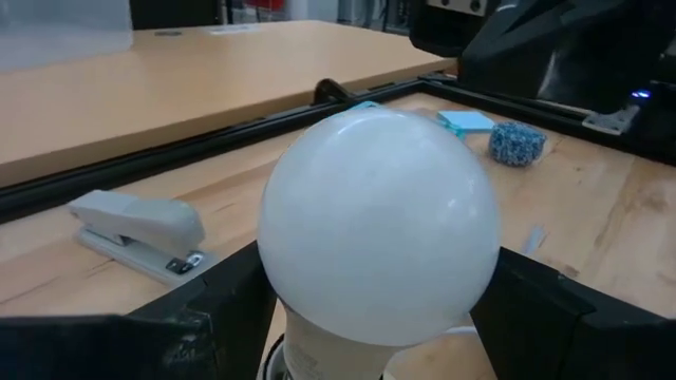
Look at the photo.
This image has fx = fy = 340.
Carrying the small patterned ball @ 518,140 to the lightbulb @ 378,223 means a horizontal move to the left in the frame.
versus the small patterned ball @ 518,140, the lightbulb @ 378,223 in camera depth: closer
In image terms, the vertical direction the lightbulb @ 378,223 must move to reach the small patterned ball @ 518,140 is up.
